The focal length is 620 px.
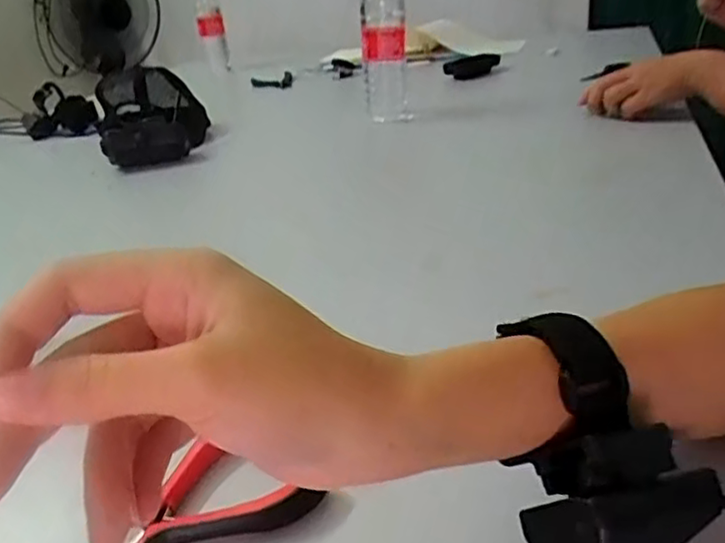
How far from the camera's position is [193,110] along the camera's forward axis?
0.98 meters

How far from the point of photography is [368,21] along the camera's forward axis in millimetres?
883

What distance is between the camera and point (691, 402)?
0.788 ft

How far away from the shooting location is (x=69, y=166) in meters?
0.87

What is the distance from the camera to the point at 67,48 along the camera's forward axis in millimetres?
2355

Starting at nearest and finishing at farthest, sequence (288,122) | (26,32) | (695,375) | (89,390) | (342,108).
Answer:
(89,390), (695,375), (342,108), (288,122), (26,32)

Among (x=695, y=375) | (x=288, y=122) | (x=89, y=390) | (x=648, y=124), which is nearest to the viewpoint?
(x=89, y=390)

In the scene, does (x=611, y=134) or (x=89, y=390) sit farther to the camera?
(x=611, y=134)

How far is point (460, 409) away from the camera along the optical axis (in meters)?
0.19

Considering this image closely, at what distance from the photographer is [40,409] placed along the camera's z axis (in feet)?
0.55

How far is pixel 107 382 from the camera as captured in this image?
16.8 centimetres

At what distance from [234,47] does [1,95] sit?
1.25 m

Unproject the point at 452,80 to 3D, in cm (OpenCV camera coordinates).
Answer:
(16.2, -34.2, 111.7)

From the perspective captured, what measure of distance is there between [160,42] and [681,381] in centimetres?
258.3

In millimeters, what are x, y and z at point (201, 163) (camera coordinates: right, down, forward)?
(-222, -149, 859)

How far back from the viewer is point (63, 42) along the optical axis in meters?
2.34

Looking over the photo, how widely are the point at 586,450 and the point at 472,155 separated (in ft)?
2.54

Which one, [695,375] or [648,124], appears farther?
[648,124]

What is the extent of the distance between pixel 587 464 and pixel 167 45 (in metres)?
2.57

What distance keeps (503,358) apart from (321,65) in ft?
4.36

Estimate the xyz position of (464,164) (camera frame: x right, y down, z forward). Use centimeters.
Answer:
(15.8, -16.6, 96.4)

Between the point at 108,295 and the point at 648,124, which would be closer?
the point at 108,295

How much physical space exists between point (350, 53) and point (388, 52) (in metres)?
0.50
